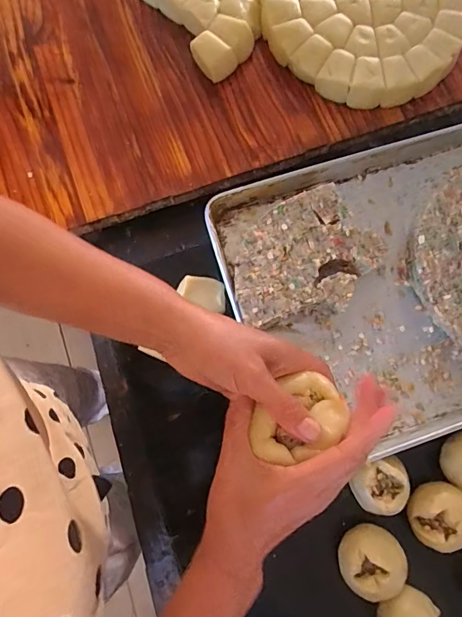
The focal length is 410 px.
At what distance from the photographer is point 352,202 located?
636mm

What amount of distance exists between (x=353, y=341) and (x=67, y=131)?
0.523m

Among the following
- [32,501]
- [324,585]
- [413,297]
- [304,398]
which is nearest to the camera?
[32,501]

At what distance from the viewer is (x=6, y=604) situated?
22.3 cm

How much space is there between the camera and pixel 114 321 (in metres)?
0.299

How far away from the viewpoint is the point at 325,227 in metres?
0.573

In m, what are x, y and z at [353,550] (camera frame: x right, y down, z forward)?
(0.147, 0.289, 0.502)

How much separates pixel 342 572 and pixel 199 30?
0.782 meters

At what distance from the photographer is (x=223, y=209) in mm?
611

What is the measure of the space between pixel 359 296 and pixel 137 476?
1.319 feet

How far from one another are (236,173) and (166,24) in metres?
0.295

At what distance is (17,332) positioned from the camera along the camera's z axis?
3.685ft

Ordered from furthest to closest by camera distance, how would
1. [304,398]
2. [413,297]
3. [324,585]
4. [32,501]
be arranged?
[413,297] > [324,585] > [304,398] > [32,501]

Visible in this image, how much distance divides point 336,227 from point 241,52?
1.042 ft

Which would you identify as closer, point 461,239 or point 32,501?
point 32,501

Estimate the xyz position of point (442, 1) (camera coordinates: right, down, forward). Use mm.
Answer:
(330, -480, 631)

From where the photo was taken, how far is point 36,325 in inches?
45.44

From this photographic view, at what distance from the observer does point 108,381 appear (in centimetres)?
59.6

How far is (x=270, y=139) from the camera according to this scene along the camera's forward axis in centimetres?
63.0

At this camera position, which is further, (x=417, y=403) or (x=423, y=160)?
(x=423, y=160)

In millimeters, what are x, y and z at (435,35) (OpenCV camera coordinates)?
(311, -415, 615)

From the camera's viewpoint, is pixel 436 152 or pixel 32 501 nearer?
pixel 32 501

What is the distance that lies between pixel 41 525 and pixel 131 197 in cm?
45.6
